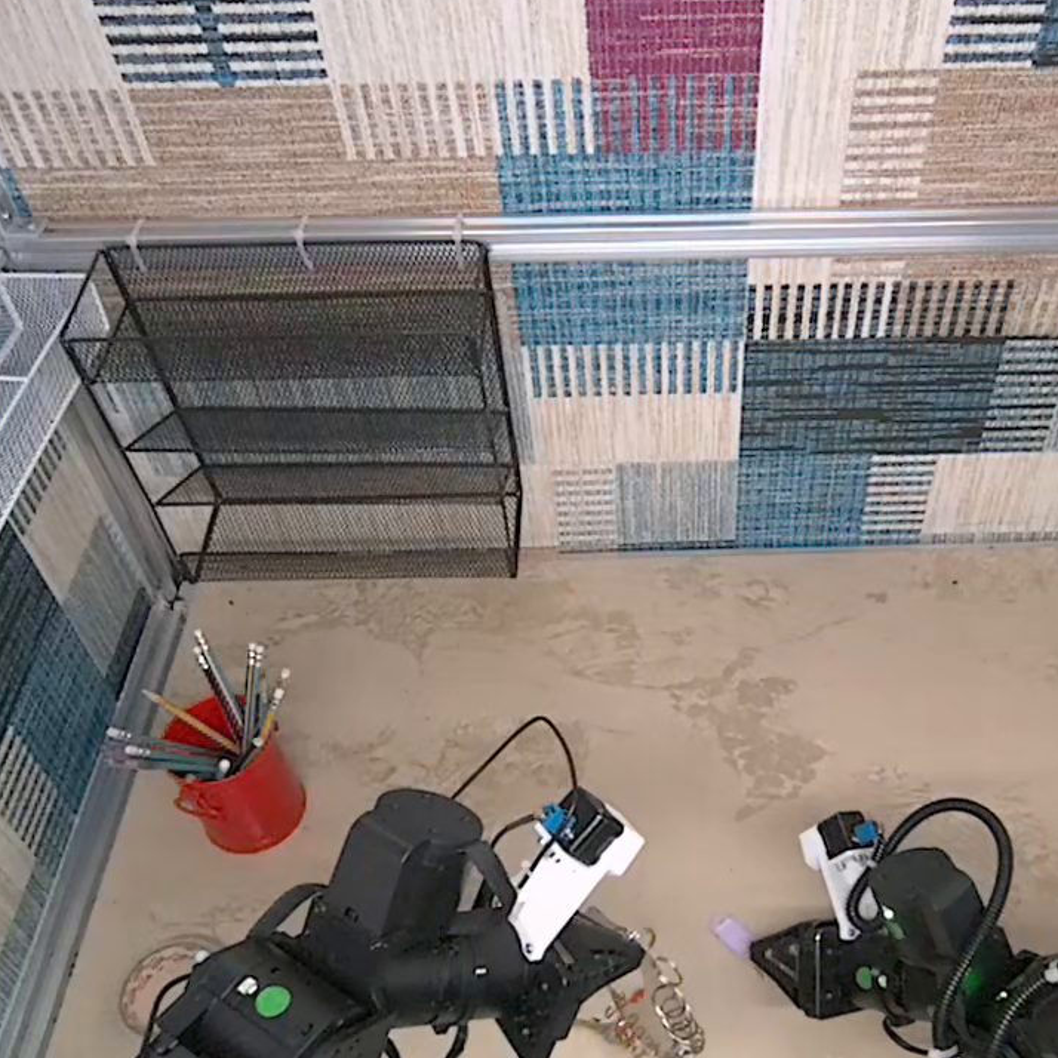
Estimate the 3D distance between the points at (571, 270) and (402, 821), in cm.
62.3
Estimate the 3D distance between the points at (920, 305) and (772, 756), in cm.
44.3
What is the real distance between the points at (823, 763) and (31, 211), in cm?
83.9
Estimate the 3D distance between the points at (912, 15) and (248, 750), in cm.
78.7
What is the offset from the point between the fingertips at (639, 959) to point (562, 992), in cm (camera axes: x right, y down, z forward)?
-4.0, -0.9, -10.3
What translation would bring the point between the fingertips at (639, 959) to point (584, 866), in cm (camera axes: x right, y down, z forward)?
-2.9, -7.5, -9.0
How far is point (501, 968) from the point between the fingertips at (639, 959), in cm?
12.4
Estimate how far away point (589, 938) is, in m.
0.655
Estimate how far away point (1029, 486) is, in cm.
121.5
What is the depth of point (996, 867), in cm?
75.7
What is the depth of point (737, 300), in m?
1.038
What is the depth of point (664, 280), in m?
1.021
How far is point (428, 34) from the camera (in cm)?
84.1
